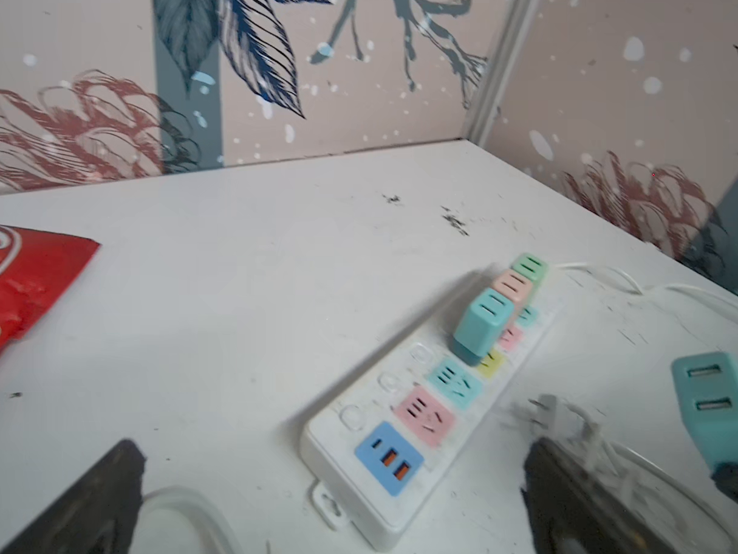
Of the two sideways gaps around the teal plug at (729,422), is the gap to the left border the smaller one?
No.

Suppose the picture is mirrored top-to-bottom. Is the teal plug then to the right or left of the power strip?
Right.

